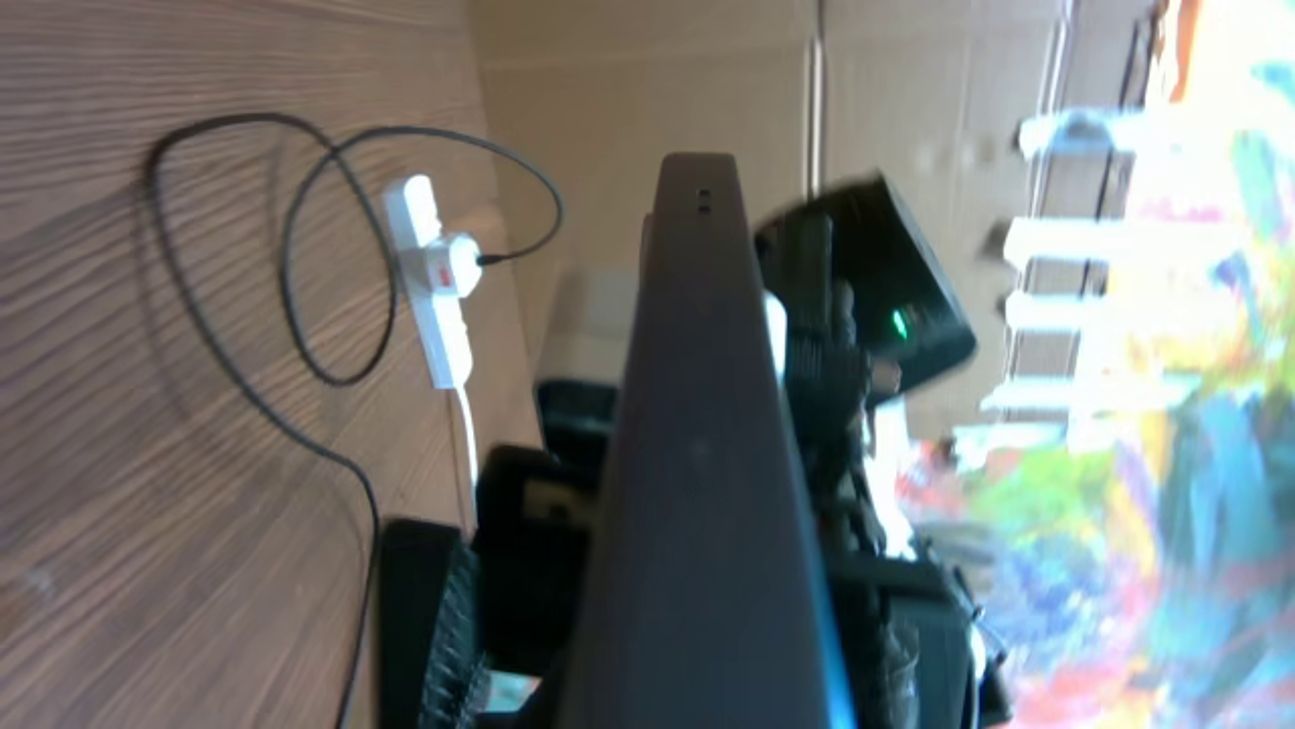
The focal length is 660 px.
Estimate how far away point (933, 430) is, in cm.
104.7
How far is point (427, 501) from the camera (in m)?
0.621
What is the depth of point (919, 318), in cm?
20.0
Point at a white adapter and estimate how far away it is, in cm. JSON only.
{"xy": [434, 254], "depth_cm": 58.7}
